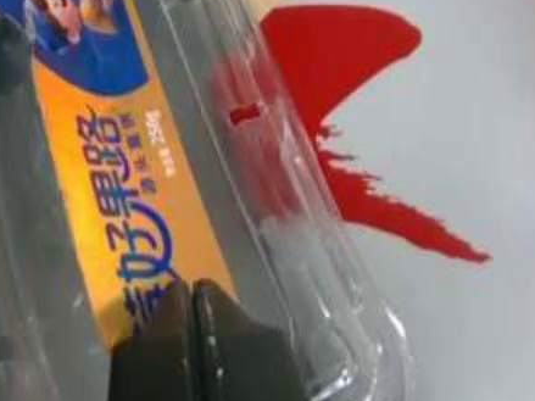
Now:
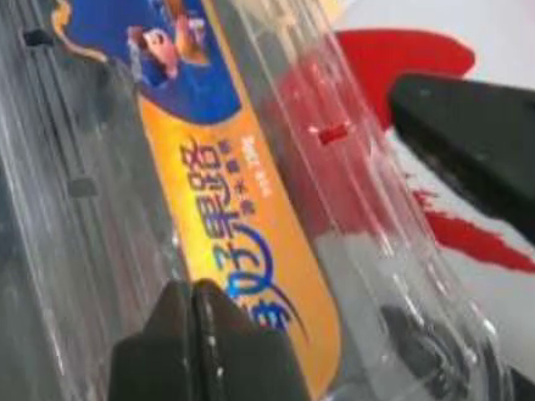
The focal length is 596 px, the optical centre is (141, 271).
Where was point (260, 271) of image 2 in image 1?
[157, 253]
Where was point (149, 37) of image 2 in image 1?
out of view
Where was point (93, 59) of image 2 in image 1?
out of view
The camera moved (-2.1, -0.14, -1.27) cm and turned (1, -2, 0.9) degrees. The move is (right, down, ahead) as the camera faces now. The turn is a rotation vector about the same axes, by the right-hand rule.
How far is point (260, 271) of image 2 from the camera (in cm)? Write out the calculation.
Same point in image 1: (157, 253)
Lens distortion: small
Without the rotation = (157, 253) rotated by (-1, 2, -0.9) degrees = (178, 263)
Parallax in x = 178 - 260 = -82 px
Pixels from centre = 178 - 141 = 37 px
Depth = (focal length * move right - pixels from centre * move ahead) / parallax = (596 * (-2.1) - 37 * (-1.27)) / (-82) = (-1251.6 - (-46.99)) / (-82) = -1204.61 / (-82) = 14.7 cm
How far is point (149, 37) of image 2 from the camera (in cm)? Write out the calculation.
Same point in image 1: out of view, so can't triangulate
Depth ≈ 16.4 cm
